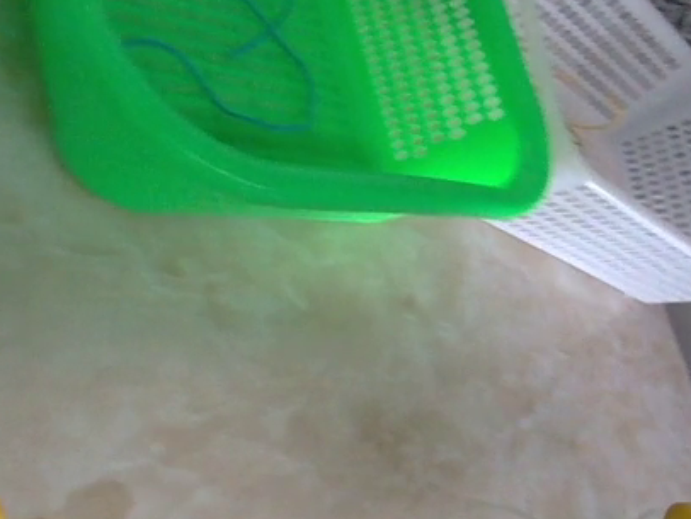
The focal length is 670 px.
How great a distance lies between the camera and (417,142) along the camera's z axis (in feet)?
1.303

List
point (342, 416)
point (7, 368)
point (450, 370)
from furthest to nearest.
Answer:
point (450, 370), point (342, 416), point (7, 368)

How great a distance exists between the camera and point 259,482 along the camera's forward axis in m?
0.278

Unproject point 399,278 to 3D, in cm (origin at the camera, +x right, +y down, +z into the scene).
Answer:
(3.1, 1.1, 39.2)

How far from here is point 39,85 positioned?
0.278m

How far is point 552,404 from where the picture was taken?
17.91 inches

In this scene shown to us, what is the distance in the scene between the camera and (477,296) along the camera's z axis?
0.441m

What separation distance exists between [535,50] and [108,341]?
28.0cm

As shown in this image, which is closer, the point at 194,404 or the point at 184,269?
the point at 194,404

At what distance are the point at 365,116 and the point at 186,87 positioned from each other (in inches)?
4.85

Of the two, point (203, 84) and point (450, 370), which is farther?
point (450, 370)

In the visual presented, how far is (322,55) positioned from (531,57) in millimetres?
123

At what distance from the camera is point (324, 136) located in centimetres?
38.5

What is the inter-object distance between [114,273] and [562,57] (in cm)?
48.5

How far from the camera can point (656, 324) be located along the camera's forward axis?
2.051 feet

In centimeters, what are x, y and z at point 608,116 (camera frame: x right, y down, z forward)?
(26.1, -14.2, 67.8)

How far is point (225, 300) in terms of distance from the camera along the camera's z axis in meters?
0.302
